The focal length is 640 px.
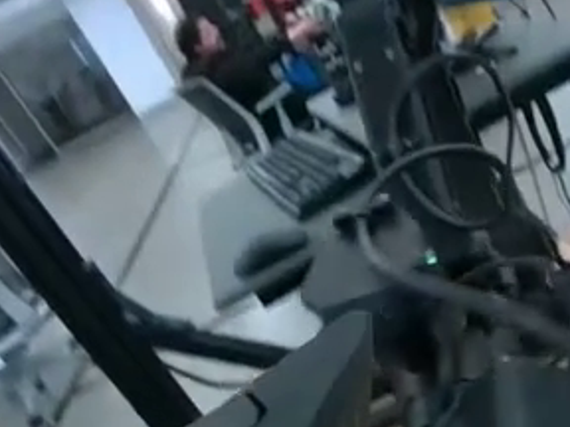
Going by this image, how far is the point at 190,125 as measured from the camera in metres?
5.396

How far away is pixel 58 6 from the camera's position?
15.619 ft

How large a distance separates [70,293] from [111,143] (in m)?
4.825

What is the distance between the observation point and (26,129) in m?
5.020

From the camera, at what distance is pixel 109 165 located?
204.85 inches

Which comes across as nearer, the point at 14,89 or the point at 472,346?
the point at 472,346

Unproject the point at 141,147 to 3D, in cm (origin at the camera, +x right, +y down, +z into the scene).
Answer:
(-106.1, -50.3, 523.1)

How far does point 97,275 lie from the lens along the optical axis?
59.0 cm

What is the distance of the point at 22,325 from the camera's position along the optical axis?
3.209 m

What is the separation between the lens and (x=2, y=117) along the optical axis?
16.282 ft

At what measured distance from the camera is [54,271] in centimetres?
57.0

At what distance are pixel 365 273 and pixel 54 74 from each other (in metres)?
4.989

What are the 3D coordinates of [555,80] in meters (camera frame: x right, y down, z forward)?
(0.432, -0.216, 0.975)

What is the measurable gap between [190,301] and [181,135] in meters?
2.270

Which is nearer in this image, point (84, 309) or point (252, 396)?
point (252, 396)

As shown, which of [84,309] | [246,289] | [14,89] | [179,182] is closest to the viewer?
[84,309]

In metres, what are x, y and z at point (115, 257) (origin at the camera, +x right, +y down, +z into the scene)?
(-1.035, 0.285, 4.319)

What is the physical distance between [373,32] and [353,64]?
24 mm

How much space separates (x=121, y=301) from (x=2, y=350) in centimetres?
280.0

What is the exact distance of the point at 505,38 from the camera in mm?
1173

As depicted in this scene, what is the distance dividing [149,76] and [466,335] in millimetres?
4951

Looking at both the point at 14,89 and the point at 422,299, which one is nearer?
the point at 422,299

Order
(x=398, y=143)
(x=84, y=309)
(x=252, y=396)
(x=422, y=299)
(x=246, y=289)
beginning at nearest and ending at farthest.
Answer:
(x=252, y=396) < (x=422, y=299) < (x=398, y=143) < (x=84, y=309) < (x=246, y=289)
